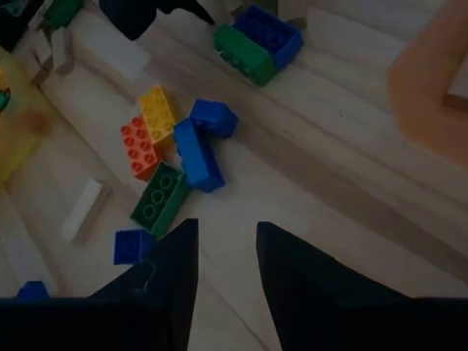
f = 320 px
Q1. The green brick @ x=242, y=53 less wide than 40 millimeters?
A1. Yep

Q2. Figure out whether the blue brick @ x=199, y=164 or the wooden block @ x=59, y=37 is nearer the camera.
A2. blue brick

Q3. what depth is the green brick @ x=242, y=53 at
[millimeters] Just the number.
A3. 284

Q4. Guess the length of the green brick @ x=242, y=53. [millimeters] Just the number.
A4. 71

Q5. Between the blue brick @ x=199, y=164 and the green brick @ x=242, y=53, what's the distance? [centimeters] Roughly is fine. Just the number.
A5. 11

